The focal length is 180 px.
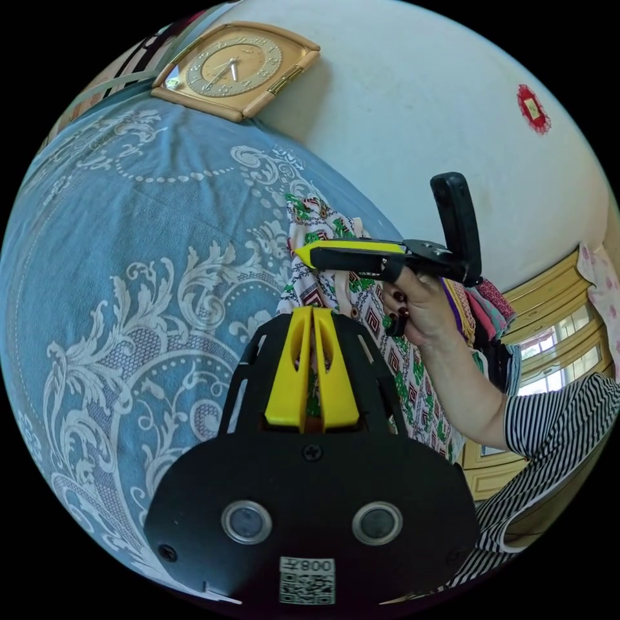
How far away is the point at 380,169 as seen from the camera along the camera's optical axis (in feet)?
2.223

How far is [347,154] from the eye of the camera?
2.073 feet

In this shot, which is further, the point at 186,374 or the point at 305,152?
the point at 305,152

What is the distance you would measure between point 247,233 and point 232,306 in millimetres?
128

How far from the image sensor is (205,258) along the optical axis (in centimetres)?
20.1

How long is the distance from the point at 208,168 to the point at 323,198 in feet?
1.099

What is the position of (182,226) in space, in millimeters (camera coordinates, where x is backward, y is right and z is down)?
(-189, -174, -118)

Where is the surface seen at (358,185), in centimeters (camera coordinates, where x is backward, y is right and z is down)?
(-77.1, 23.3, -65.5)

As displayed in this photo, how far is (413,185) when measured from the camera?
72.2 cm

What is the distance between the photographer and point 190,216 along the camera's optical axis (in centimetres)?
20.0

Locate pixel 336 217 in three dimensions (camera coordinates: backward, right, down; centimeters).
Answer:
(-46.5, 6.7, -27.0)

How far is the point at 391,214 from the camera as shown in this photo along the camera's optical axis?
89.9 centimetres

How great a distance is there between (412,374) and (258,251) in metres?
0.483

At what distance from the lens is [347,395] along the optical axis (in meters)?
0.070

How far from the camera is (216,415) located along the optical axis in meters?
0.149

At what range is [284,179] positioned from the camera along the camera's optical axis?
391mm

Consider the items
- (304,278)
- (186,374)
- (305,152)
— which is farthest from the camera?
(305,152)

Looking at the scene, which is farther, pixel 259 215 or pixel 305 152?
pixel 305 152

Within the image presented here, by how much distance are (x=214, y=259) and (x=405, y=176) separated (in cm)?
98.9

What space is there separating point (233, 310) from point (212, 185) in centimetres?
23.7

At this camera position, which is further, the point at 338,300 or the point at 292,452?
the point at 338,300

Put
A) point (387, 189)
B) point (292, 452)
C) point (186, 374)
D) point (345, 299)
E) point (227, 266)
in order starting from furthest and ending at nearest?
point (387, 189) → point (345, 299) → point (227, 266) → point (186, 374) → point (292, 452)

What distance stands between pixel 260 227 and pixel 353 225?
334 mm
